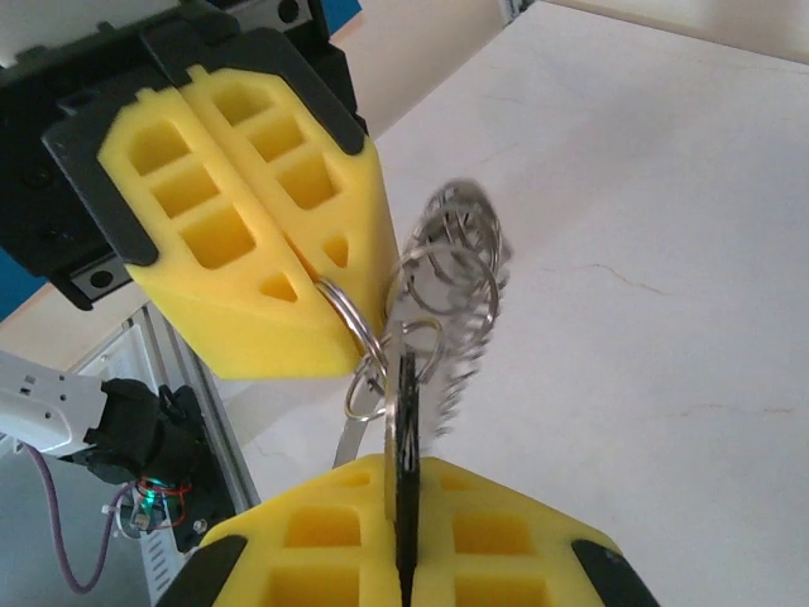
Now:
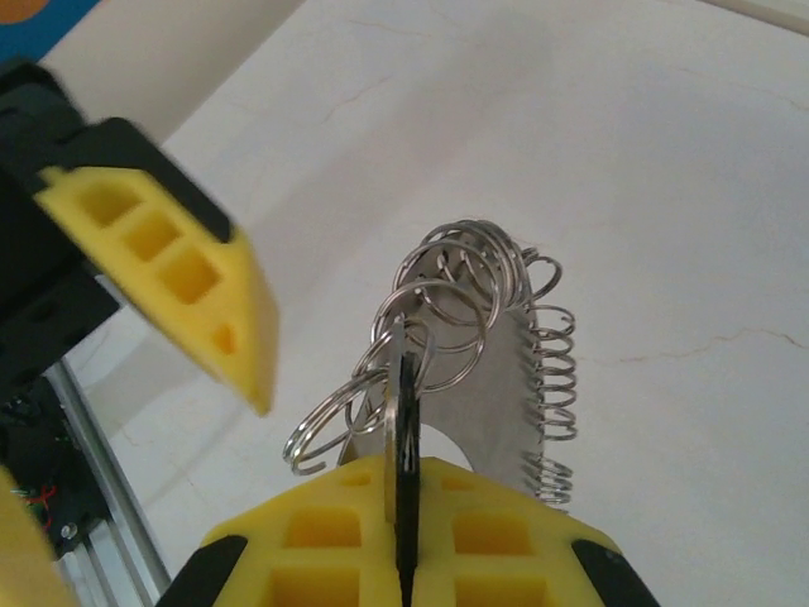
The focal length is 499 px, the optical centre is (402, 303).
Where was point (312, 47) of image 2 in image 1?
[449, 118]
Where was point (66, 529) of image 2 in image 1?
[197, 524]
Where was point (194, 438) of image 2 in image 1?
[320, 452]
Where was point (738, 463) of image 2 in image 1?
out of view
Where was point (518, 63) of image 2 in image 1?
[648, 130]
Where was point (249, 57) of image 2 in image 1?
[391, 126]
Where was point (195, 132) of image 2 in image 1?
hidden
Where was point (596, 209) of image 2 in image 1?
[732, 261]
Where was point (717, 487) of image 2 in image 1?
out of view
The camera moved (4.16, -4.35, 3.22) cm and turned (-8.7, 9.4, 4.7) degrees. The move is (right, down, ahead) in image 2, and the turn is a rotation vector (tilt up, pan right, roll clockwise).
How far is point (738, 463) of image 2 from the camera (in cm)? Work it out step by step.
Match in image 1: out of view, so can't triangulate
Estimated depth ~ 32.6 cm
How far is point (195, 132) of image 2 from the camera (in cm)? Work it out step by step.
Match in image 1: hidden, so can't triangulate
Estimated depth ~ 62.7 cm
